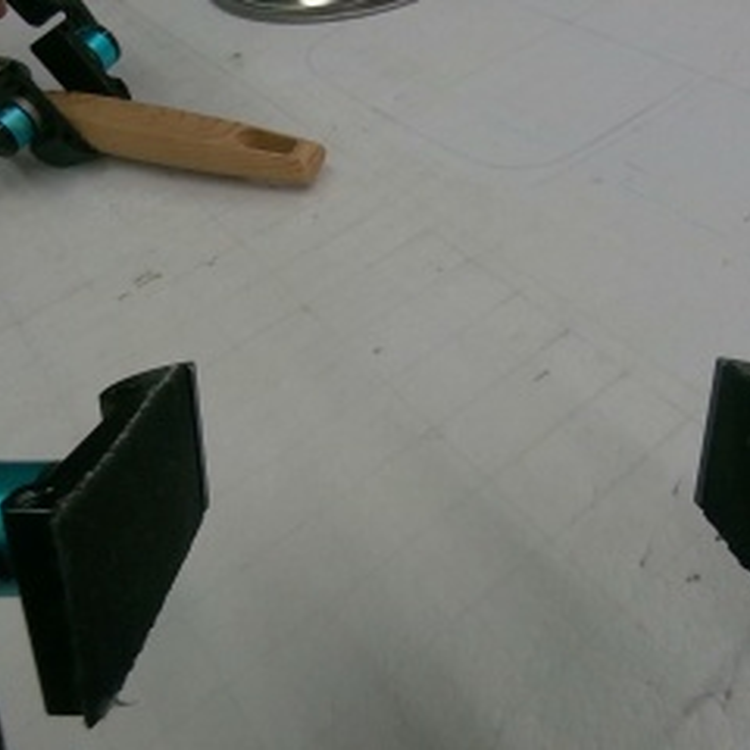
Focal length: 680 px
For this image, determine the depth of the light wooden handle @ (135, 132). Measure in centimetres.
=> 24.6 centimetres
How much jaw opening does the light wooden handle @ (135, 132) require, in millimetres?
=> 20 millimetres
